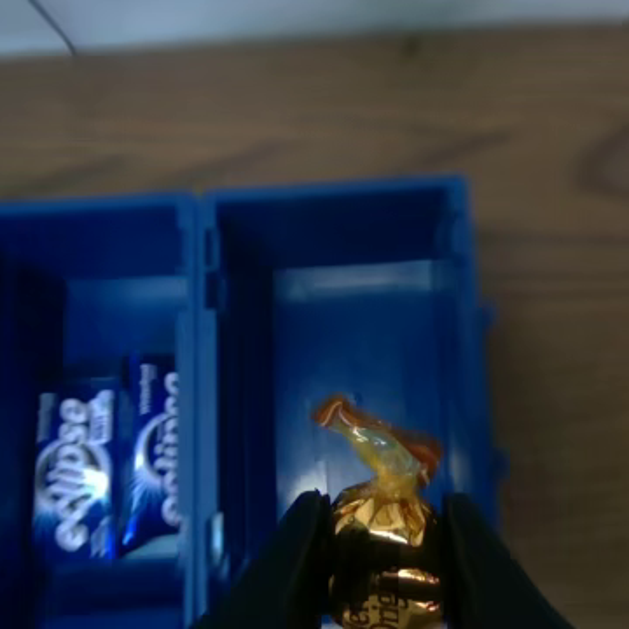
> Suppose the image is rotated so its left edge becomes the top edge. Would the gold-wrapped candy seen at x=385, y=584 be below or above the blue pack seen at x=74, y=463?
(a) above
(b) below
b
> With x increasing rightward in the image, would sorting the list [the gold-wrapped candy seen at x=385, y=584, the blue pack] by descending x leave it unchanged?
(a) no
(b) yes
b
